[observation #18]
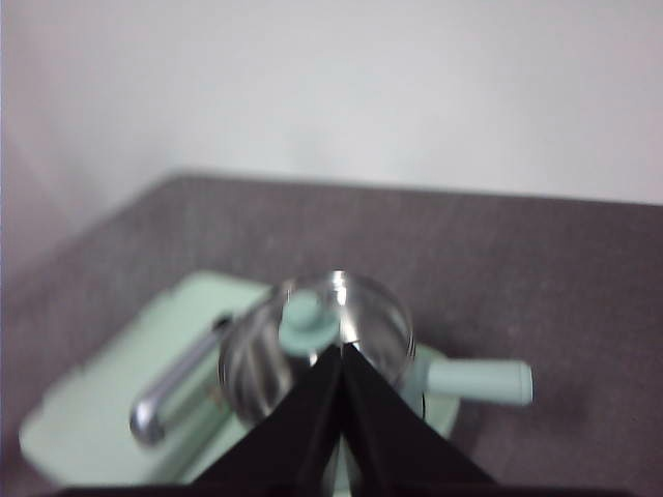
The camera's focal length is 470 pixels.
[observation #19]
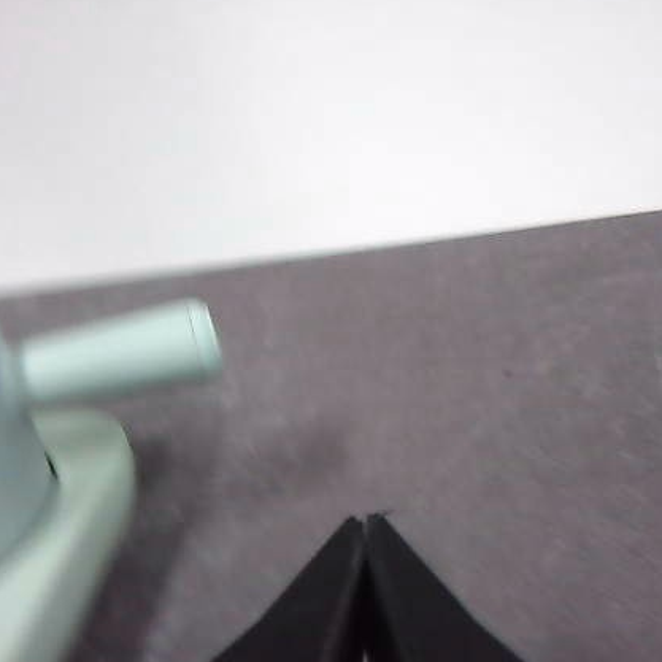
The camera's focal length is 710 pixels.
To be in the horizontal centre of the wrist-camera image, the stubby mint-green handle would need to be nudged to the right.
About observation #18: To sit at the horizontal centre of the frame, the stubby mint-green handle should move left.
